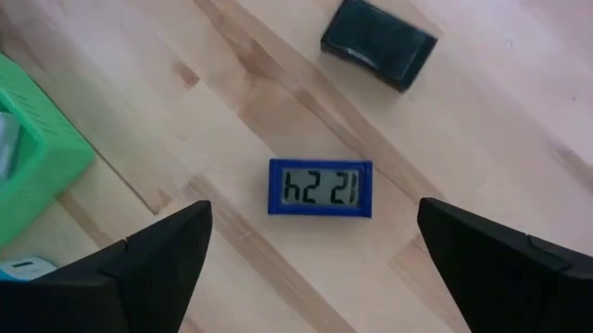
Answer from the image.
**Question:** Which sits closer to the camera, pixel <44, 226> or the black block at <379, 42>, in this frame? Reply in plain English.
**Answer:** It looks like the black block at <379, 42> is nearer.

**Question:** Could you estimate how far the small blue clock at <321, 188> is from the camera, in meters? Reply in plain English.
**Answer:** About 0.181m from the camera.

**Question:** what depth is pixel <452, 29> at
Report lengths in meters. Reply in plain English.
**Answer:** Its depth is about 0.190m.

